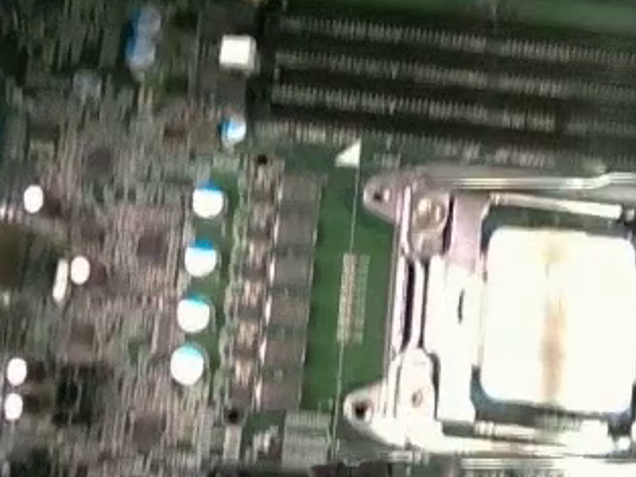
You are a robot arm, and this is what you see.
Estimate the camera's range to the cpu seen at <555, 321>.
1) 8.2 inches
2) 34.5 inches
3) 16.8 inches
1)
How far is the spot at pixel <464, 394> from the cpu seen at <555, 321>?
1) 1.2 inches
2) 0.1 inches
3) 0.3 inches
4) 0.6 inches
1)
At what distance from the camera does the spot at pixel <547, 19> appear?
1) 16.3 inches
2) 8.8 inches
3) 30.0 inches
2)
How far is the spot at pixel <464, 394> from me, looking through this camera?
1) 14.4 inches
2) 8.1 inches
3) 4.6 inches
2)
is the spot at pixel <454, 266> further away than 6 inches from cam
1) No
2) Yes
2)
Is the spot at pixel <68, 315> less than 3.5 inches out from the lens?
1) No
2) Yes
1)
